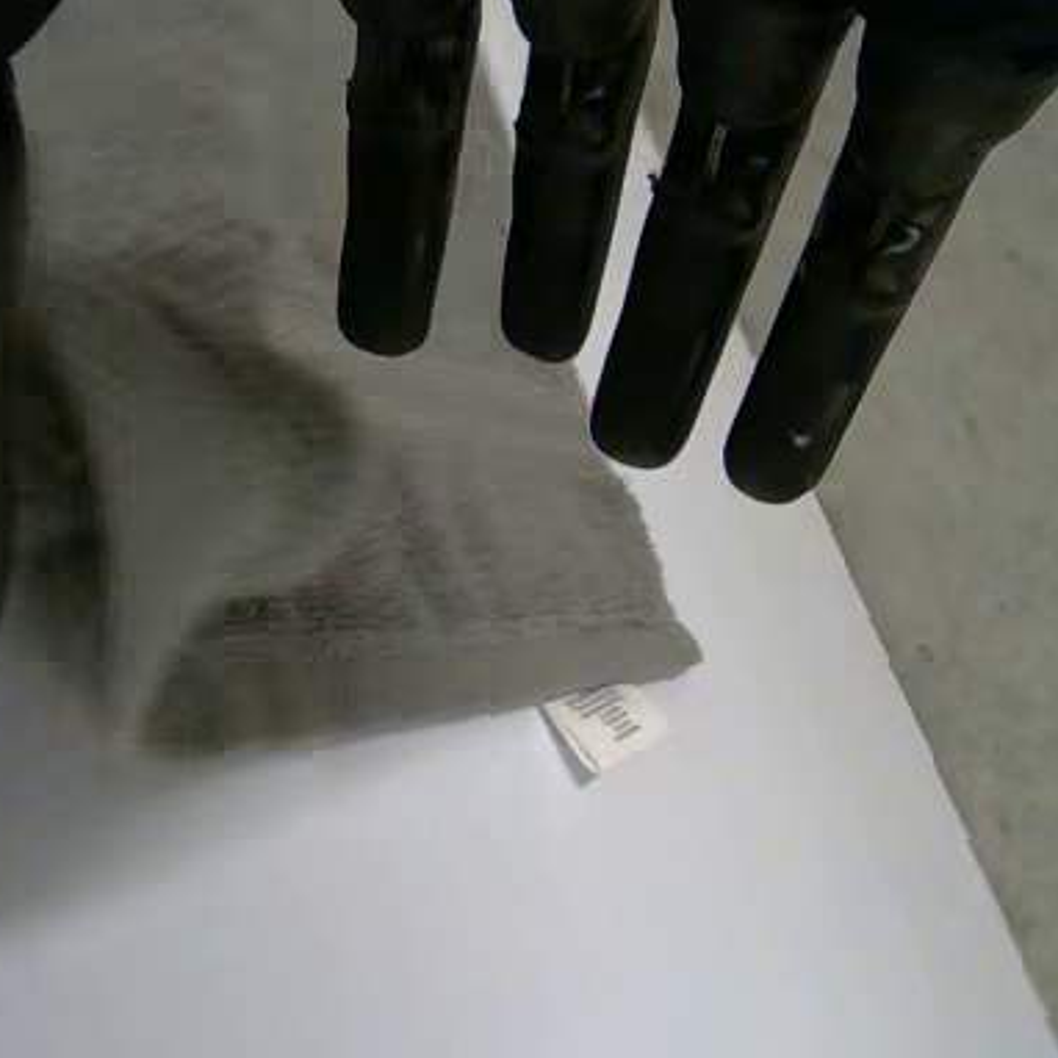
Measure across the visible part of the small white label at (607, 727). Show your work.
Physical size ≈ 2.3 cm
Edges: (585, 691), (626, 757)
Size in pixels = sqrt((626 - 585)^2 + (757 - 691)^2) = 78 px
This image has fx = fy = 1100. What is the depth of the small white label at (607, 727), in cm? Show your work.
Depth = focal length * physical size / size in pixels = 1100 * 2.3 / 78 = 32.4 cm
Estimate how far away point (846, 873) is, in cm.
40.8
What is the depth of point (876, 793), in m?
0.484
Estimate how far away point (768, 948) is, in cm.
33.0
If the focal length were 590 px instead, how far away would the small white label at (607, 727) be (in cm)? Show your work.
Depth = focal length * physical size / size in pixels = 590 * 2.3 / 78 = 17.4 cm
